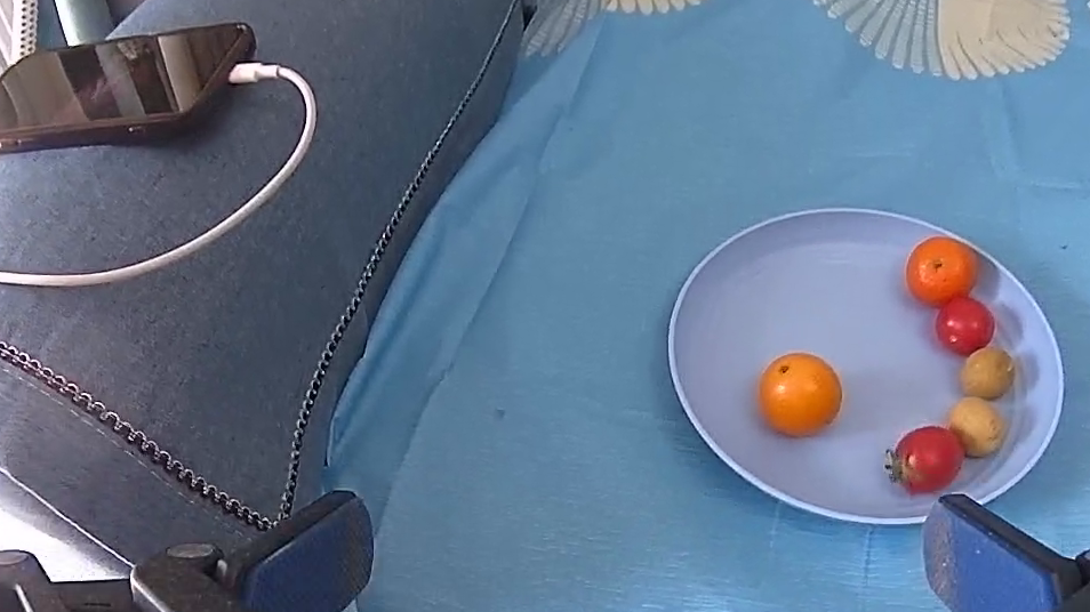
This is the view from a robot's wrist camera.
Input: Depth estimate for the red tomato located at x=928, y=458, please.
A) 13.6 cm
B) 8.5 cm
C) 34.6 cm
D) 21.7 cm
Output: C)
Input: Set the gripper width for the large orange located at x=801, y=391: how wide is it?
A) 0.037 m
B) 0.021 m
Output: A)
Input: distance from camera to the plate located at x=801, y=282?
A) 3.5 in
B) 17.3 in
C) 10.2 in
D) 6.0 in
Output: B)
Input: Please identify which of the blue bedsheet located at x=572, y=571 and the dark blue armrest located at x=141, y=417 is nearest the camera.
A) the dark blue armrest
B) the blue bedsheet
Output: A)
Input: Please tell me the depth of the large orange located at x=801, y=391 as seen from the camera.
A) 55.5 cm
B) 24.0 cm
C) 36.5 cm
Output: C)
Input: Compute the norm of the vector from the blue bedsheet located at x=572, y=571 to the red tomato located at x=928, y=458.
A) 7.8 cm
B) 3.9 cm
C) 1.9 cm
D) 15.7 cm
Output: D)
